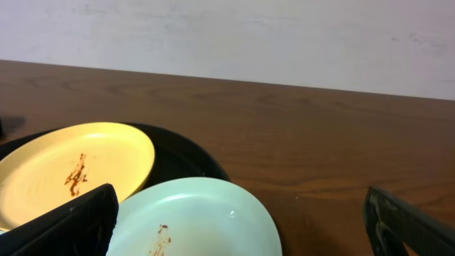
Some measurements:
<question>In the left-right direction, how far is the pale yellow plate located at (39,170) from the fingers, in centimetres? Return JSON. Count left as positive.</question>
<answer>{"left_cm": 25.3}</answer>
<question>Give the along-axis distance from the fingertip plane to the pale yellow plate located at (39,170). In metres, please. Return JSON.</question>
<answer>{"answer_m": 0.184}</answer>
